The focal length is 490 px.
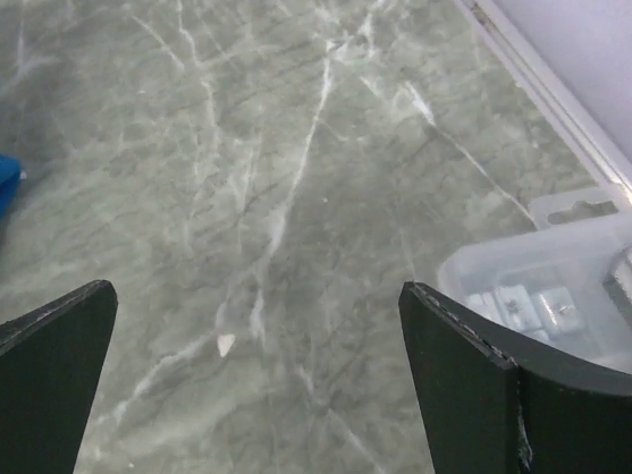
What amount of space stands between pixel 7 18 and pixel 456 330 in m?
0.314

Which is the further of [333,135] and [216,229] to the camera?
[333,135]

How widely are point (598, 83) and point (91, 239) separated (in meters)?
0.288

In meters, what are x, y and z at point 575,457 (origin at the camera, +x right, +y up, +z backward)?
(0.033, -0.028, -0.066)

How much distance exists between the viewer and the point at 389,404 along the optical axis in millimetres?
197

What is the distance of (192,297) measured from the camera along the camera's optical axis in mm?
211

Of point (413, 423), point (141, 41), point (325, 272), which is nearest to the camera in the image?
point (413, 423)

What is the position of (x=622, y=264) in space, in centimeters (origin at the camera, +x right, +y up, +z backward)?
(10.2, -0.9, -17.2)

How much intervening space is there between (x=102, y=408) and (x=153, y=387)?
0.021m

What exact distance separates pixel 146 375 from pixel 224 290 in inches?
1.85

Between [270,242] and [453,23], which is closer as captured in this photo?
[270,242]

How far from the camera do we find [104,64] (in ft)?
0.878

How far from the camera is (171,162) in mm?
241

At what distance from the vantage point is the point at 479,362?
95 mm

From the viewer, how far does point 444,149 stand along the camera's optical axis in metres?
0.255

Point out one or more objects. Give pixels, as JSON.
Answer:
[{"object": "clear plastic box", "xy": [605, 279]}]

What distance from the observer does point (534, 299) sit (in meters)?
0.179

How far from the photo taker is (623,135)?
287 mm
